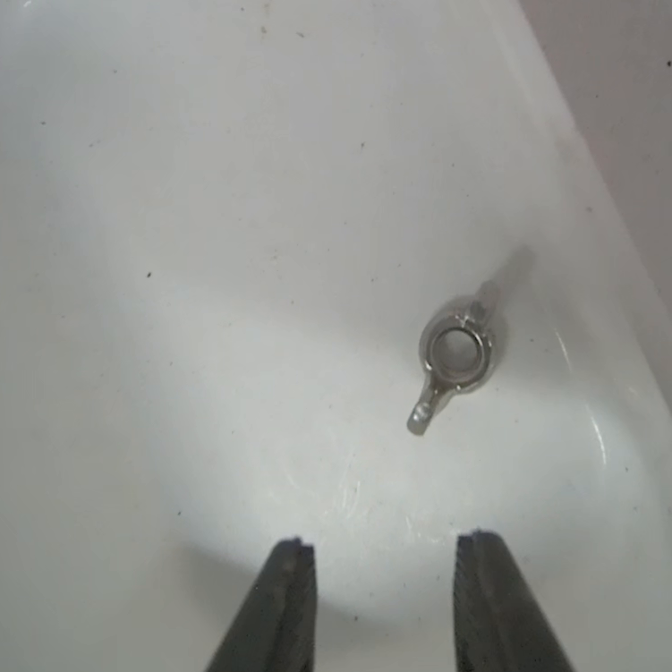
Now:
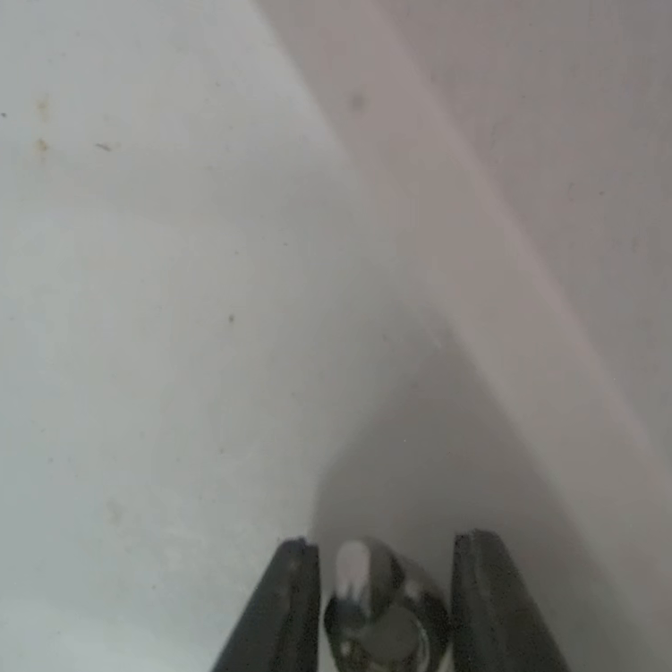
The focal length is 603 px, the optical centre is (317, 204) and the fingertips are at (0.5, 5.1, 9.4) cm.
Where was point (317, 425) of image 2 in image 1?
[404, 211]
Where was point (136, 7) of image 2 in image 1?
out of view
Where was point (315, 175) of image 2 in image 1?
[425, 67]
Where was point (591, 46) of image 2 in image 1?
[600, 7]
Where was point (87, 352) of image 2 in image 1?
[268, 155]
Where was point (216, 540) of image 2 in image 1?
[335, 277]
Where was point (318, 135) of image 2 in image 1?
[430, 42]
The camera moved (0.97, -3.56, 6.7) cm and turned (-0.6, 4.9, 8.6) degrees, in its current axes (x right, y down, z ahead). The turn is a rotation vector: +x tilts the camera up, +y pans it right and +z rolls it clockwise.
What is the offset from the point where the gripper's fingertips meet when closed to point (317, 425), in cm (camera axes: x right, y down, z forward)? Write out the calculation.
In image 1: (404, 211)
Lens distortion: small
Without the rotation = (404, 211) rotated by (0.6, -4.9, -8.6) degrees = (352, 196)
Parallax in y = 196 - 425 = -229 px
Pixels from centre = 196 - 204 = -8 px
Depth = (focal length * move down - pixels from centre * move ahead) / parallax = (603 * (-3.56) - (-8) * 6.7) / (-229) = (-2146.68 - (-53.6)) / (-229) = -2093.08 / (-229) = 9.1 cm
Right of the camera ~ 0.0 cm
Down from the camera ~ 3.1 cm
Offset = (right, down, depth) - fingertips = (0.0, 3.1, 9.1) - (0.5, 5.1, 9.4) = (-0.5, -2.0, -0.3) cm
Would closing now pinch that exact spot? no
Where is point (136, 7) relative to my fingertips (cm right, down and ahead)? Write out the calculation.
In image 1: out of view, so can't triangulate
Estimated depth ~ 10.1 cm
Right of the camera ~ -3.1 cm
Down from the camera ~ -3.1 cm
Offset = (right, down, depth) - fingertips = (-3.1, -3.1, 10.1) - (0.5, 5.1, 9.4) = (-3.6, -8.2, 0.7) cm
Would closing now pinch that exact spot? no
